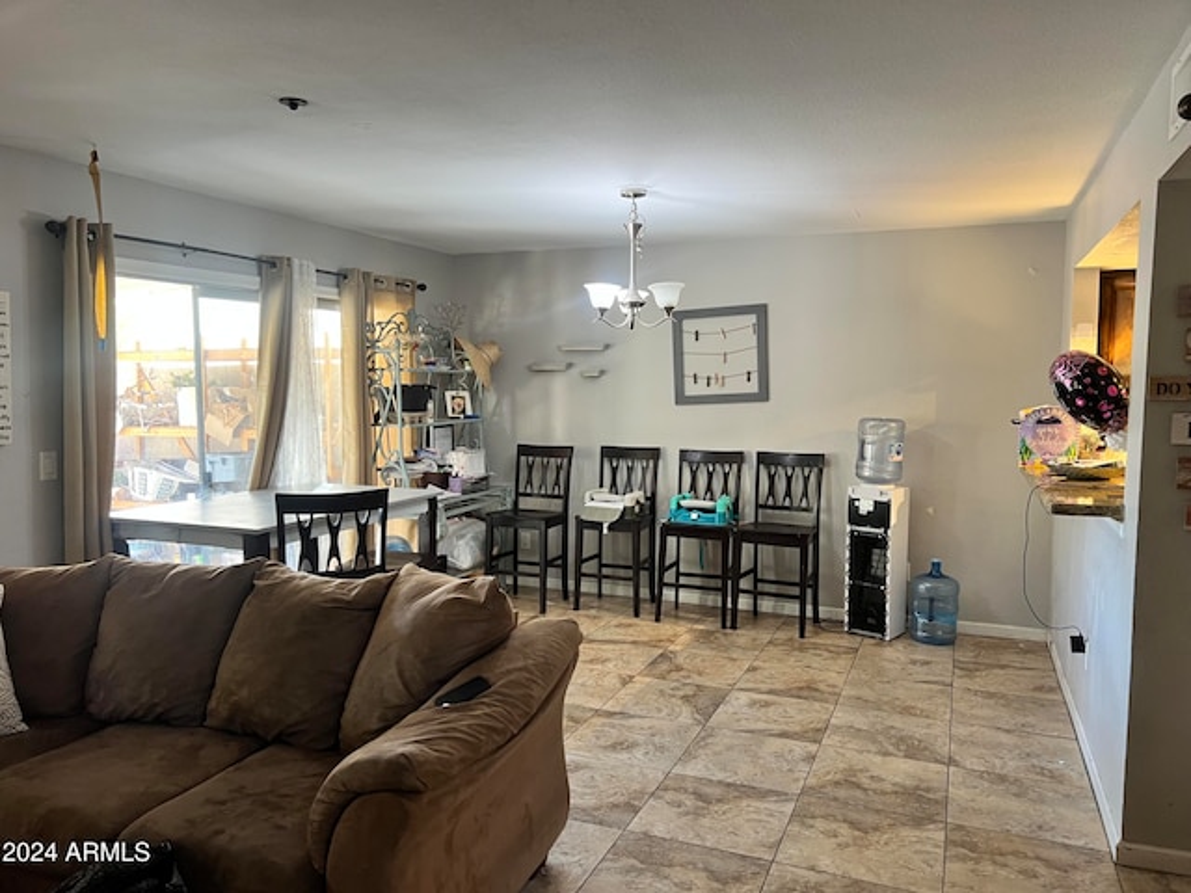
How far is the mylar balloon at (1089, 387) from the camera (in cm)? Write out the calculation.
Edge pixels: (1053, 359), (1125, 427)
Physical size ≈ 32.7 cm
Apparent size = √((1125 − 1053)² + (427 − 359)²) = 99 px
Focal length ≈ 880 px
Distance = focal length × physical size ÷ apparent size = 880 × 32.7 ÷ 99 = 290.7 cm
